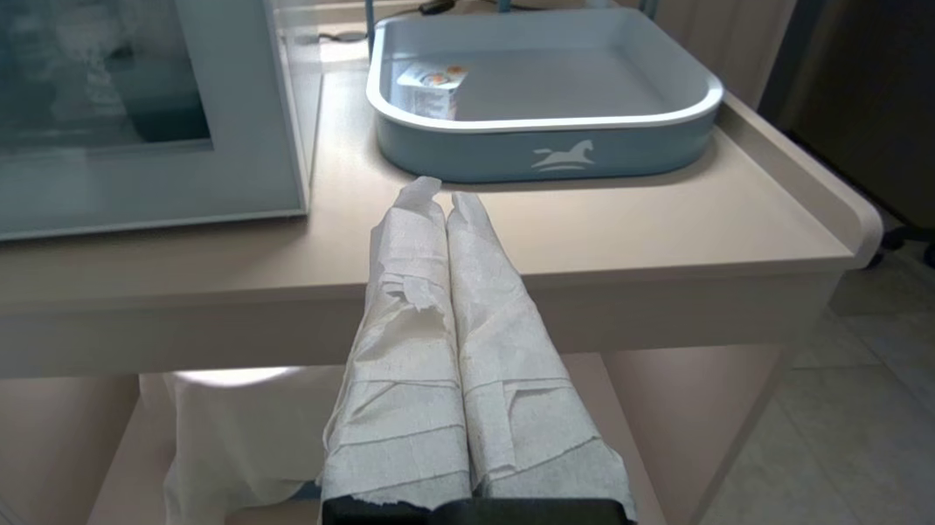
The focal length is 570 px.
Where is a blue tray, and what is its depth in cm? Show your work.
Pixel: (549, 143)
Opposite edges: (367, 100), (721, 83)
Apparent span = sqrt((721 - 367)^2 + (100 - 83)^2) = 354 px
Actual span ≈ 34.6 cm
Distance from the camera = focal length * actual span / apparent span = 570 * 34.6 / 354 = 55.7 cm
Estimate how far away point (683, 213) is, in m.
0.49
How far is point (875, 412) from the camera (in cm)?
132.7
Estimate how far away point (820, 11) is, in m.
1.99
